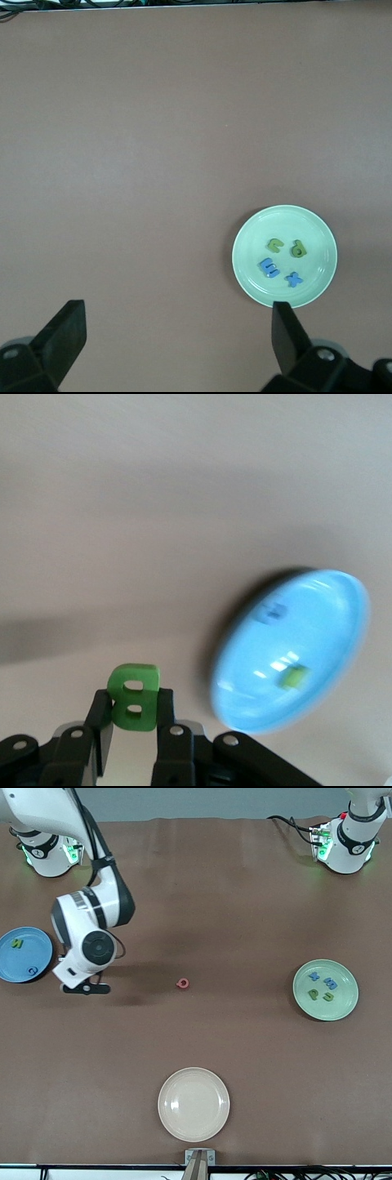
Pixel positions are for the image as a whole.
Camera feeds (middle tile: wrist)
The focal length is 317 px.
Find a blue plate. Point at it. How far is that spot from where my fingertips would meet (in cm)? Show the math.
Where the fingertips would meet: at (133, 706), depth ≈ 16.4 cm
Blue plate: at (315, 615), depth ≈ 34.6 cm
Forward = object depth − fingertip depth = 34.6 − 16.4 = 18.2 cm
Right of the fingertips ≈ 18.8 cm
Down from the fingertips ≈ -3.3 cm
Total distance = √(forward² + right² + down²) = √(18.2² + 18.8² + (-3.3)²) = 26.4 cm
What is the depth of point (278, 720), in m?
0.368
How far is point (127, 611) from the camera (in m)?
0.244
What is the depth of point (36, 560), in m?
0.199
